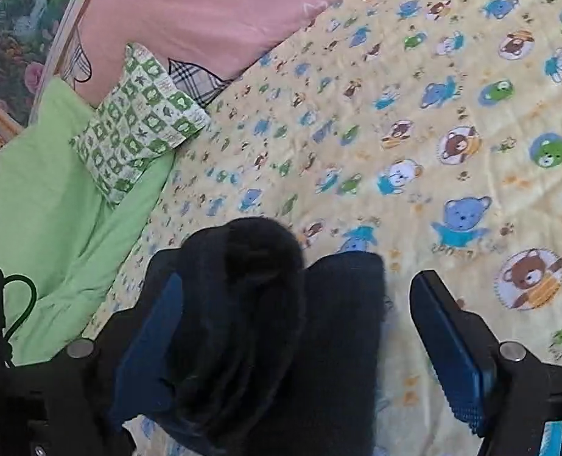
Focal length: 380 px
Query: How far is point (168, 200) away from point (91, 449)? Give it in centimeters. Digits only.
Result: 69.2
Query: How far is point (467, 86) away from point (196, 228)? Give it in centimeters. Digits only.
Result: 41.7
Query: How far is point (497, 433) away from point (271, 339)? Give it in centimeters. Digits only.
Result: 11.9
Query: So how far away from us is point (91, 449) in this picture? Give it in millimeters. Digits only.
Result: 52
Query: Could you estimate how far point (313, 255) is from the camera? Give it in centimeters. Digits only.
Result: 27.7
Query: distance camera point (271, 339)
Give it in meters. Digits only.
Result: 0.164
